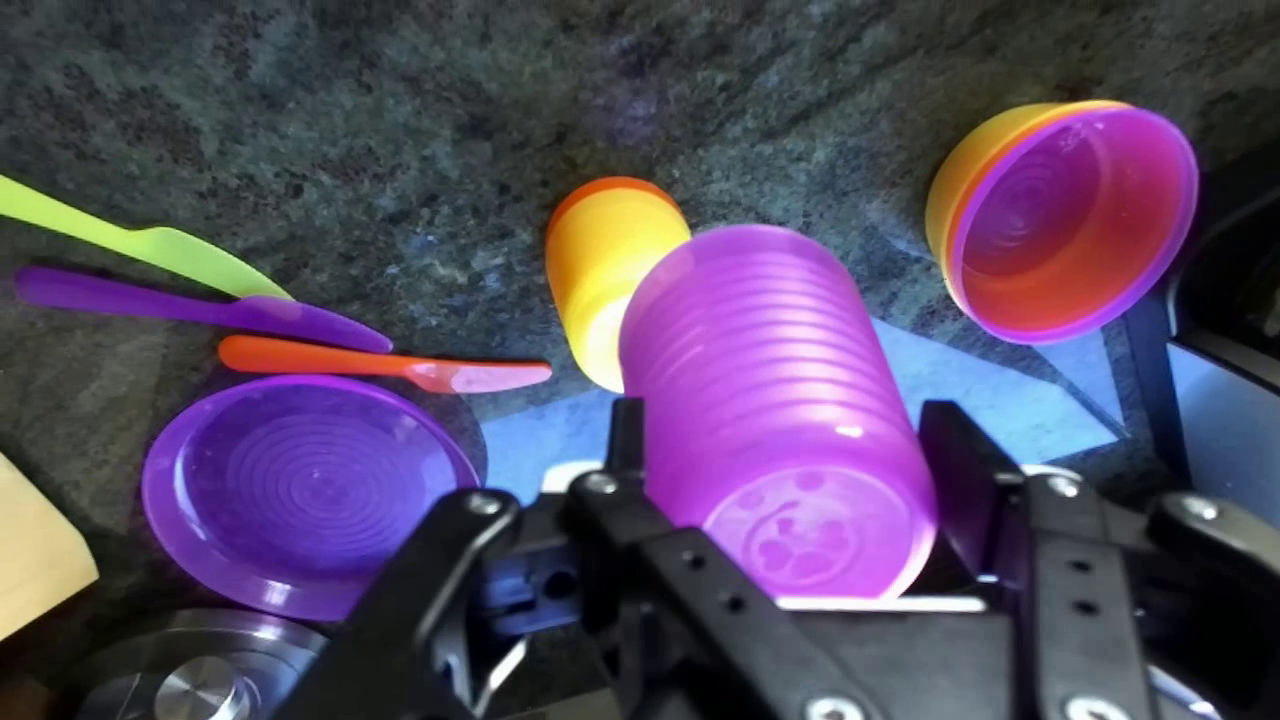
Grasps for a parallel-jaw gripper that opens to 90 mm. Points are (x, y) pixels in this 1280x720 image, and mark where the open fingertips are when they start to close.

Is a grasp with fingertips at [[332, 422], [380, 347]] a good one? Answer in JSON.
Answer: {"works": true}

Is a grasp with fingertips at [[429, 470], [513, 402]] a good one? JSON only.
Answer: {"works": false, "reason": "slips"}

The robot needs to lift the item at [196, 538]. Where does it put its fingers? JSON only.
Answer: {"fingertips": [[330, 426], [383, 343]]}

